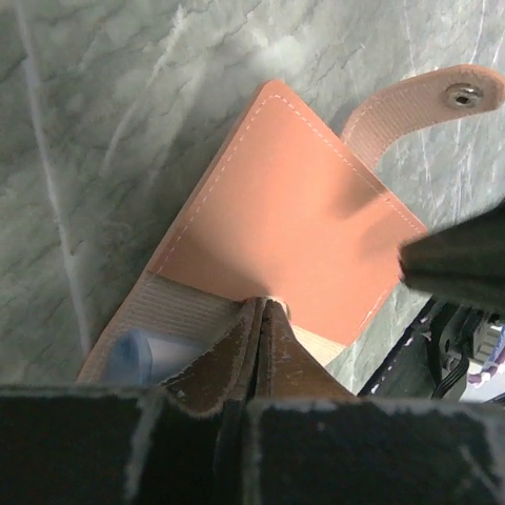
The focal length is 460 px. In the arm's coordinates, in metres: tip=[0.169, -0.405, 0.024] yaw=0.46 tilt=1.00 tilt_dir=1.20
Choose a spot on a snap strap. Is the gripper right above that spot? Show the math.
Snap strap: at (428, 97)
Spot straight below the gripper: (242, 300)
Error right in the image ≈ 0.043 m
Error up in the image ≈ 0.067 m
Image right, in the arm's axes = (cos(yaw), sin(yaw)) = (cos(0.46), sin(0.46)) = (0.896, 0.444)
Image up, in the arm's axes = (-sin(yaw), cos(yaw)) = (-0.444, 0.896)
Move = error right · image right + error up · image up = 0.043 · (0.896, 0.444) + 0.067 · (-0.444, 0.896) = (0.009, 0.079) m
Goal = tip + move = (0.169, -0.405) + (0.009, 0.079) = (0.178, -0.326) m
Distance to move = √(0.009² + 0.079²) = 0.080 m
Lined up (within 0.02 m)? 0.080 ≥ 0.02, so no
